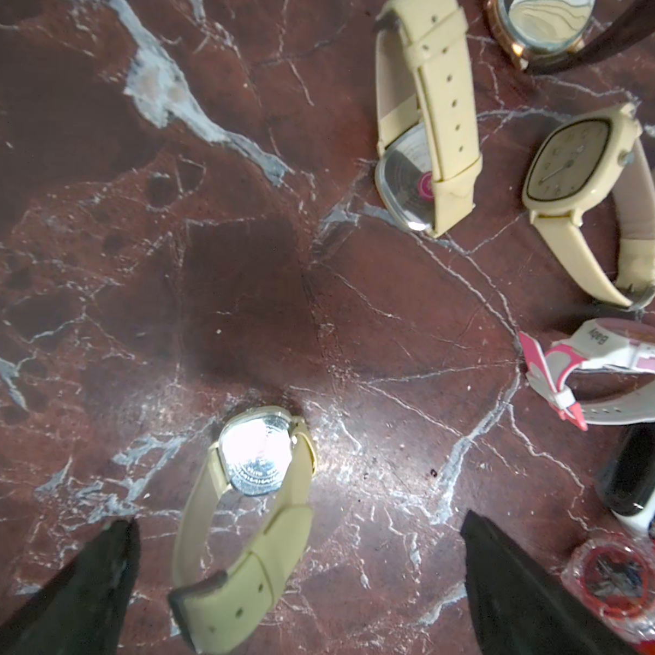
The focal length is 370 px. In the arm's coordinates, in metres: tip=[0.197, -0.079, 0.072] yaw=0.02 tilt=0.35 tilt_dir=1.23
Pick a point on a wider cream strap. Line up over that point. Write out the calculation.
Wider cream strap: at (254, 590)
Where the gripper would land: (295, 507)
Error right in the picture ≈ -0.012 m
Error up in the picture ≈ -0.007 m
Picture right, in the arm's axes = (cos(yaw), sin(yaw)) = (cos(0.02), sin(0.02)) = (1.000, 0.020)
Picture up, in the arm's axes = (-sin(yaw), cos(yaw)) = (-0.020, 1.000)
Move = error right * picture right + error up * picture up = -0.012 * (1.000, 0.020) + (-0.007) * (-0.020, 1.000) = (-0.012, -0.007) m
New position = tip + move = (0.197, -0.079) + (-0.012, -0.007) = (0.185, -0.086) m
Length of the move = sqrt((-0.012)^2 + (-0.007)^2) = 0.014 m
Lined up to begin with (within 0.02 m)? 0.014 < 0.02, so yes
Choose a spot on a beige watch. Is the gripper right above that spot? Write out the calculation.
Beige watch: at (589, 160)
Where the gripper would land: (295, 507)
Error right in the picture ≈ 0.107 m
Error up in the picture ≈ 0.099 m
Picture right, in the arm's axes = (cos(yaw), sin(yaw)) = (cos(0.02), sin(0.02)) = (1.000, 0.020)
Picture up, in the arm's axes = (-sin(yaw), cos(yaw)) = (-0.020, 1.000)
Move = error right * picture right + error up * picture up = 0.107 * (1.000, 0.020) + 0.099 * (-0.020, 1.000) = (0.105, 0.101) m
New position = tip + move = (0.197, -0.079) + (0.105, 0.101) = (0.302, 0.022) m
Length of the move = sqrt(0.105^2 + 0.101^2) = 0.146 m
Lined up (within 0.02 m)? 0.146 >= 0.02, so no
